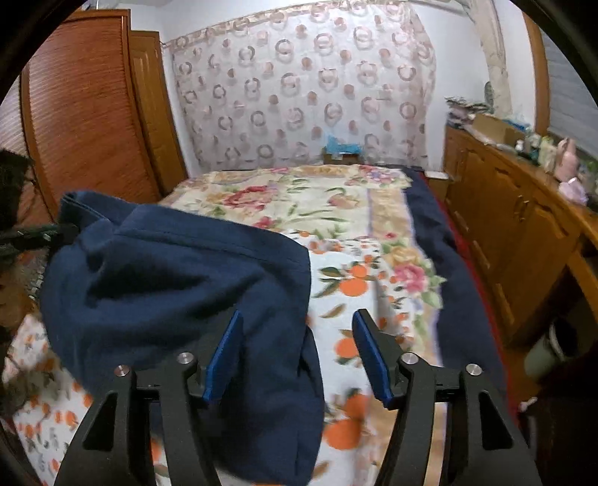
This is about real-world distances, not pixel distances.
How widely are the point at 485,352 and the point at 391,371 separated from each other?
0.531 metres

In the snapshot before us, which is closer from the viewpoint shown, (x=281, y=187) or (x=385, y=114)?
(x=281, y=187)

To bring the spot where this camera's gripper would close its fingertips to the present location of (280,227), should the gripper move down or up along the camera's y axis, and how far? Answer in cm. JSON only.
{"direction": "up", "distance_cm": 14.2}

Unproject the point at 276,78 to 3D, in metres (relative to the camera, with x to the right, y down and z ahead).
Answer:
(-0.161, -1.414, 1.466)

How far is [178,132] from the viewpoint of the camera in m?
1.823

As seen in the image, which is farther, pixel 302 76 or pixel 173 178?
pixel 173 178

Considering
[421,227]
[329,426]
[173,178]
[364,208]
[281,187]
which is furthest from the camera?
[173,178]

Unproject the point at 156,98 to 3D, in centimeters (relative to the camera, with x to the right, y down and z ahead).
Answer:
(-123.5, -138.0, 141.7)

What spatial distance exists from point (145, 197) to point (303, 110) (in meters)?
1.352

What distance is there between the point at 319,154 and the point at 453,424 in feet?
6.622

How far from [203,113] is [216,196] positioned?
1.207 meters

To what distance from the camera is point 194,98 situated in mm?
1626

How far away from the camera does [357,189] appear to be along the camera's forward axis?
1.044 meters

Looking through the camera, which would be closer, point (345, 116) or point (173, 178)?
point (345, 116)

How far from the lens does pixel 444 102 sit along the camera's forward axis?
4.173 ft

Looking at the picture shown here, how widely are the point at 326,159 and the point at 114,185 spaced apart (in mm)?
1465

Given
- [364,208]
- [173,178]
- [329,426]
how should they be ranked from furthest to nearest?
[173,178] → [364,208] → [329,426]

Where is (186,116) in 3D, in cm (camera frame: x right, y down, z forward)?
(-105.6, -132.6, 175.7)

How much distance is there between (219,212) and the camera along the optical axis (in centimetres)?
102.3

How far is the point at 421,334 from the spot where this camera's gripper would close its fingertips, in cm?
45.7

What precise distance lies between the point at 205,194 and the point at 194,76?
4.487 ft

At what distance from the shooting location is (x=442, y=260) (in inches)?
24.41

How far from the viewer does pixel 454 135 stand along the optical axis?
1276mm

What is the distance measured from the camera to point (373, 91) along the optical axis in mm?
1392

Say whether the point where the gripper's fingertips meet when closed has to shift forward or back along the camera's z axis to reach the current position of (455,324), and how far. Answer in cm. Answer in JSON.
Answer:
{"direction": "forward", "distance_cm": 32.6}

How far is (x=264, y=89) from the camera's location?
154.1 centimetres

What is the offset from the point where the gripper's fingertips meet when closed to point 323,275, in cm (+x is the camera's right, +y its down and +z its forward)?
(3.3, -1.0, 17.0)
